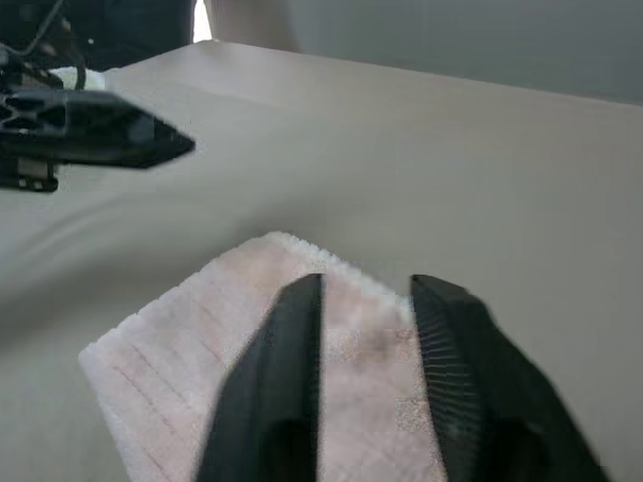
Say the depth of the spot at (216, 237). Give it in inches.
10.8 in.
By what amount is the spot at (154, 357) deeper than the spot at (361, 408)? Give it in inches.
1.2 in.
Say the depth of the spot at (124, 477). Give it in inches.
6.7 in.
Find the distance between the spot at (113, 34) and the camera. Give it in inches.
33.2 in.
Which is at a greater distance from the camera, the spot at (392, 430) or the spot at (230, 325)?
The spot at (230, 325).
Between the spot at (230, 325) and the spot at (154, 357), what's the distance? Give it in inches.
1.6 in.
